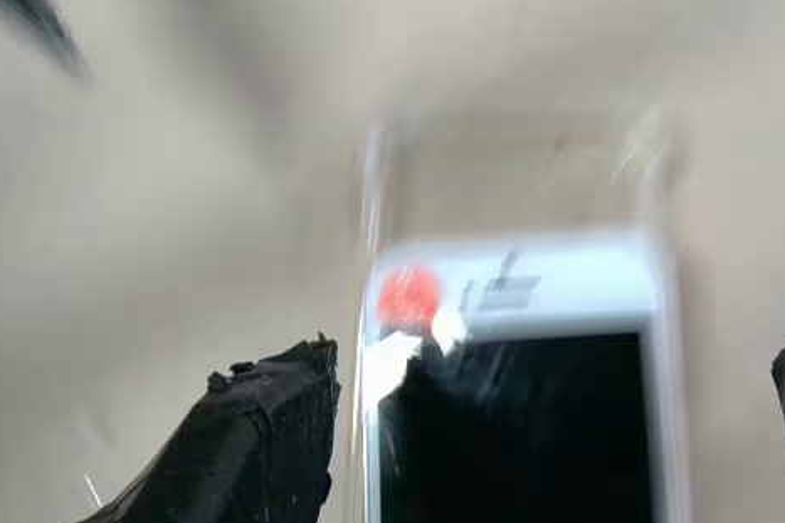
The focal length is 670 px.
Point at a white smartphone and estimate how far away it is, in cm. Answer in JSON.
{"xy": [503, 427], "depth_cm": 10.9}
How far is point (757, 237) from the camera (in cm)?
12.8
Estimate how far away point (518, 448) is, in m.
0.109
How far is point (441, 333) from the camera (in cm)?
11.7
